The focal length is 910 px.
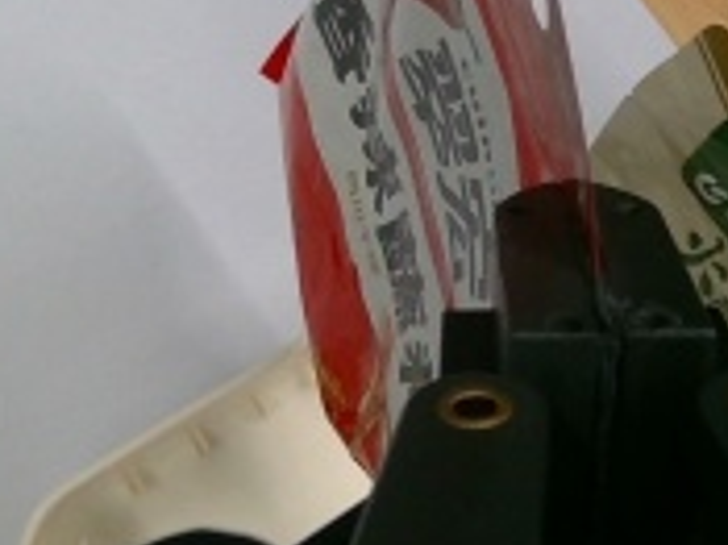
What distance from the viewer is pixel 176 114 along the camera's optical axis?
389mm

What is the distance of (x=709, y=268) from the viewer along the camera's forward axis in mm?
287

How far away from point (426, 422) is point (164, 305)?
1.019ft

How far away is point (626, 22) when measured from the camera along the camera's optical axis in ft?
1.43

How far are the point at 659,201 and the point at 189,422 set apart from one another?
184 mm

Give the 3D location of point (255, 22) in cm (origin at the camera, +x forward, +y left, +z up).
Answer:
(40.4, 4.7, 11.1)

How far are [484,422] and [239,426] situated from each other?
0.972 ft

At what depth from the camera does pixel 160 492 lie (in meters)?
0.35

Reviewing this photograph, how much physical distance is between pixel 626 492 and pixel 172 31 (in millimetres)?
355

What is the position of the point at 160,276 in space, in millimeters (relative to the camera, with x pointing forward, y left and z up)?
(373, 78, -1)

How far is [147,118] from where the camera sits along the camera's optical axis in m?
0.39

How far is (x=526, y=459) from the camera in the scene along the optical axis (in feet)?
0.22

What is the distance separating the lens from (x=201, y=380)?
36.7 centimetres

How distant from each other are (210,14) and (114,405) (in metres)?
0.17

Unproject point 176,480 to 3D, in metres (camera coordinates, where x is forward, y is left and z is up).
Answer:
(0.353, 0.067, -0.076)

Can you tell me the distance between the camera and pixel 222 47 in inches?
15.70

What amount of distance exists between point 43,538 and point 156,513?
0.04m

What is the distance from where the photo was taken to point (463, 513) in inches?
2.42
